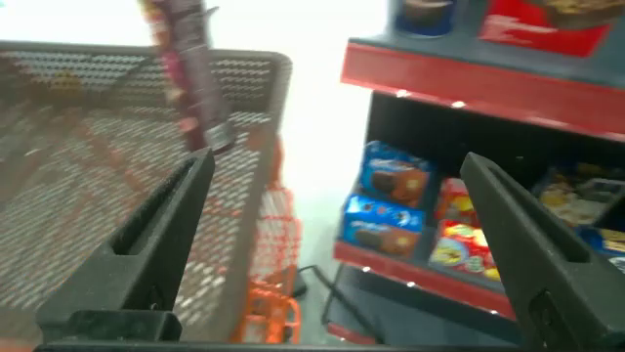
distance camera to the spot at pixel <45, 291>: 11.6 inches.
the spot at pixel <102, 229> camera depth: 13.4 inches.
the spot at pixel <102, 233> camera range: 13.2 inches.
camera range to the spot at pixel <560, 207>: 23.7 inches.
the spot at pixel <82, 253> camera depth: 12.6 inches.
the spot at pixel <45, 291> distance from the spot at pixel <102, 229>: 2.9 inches.
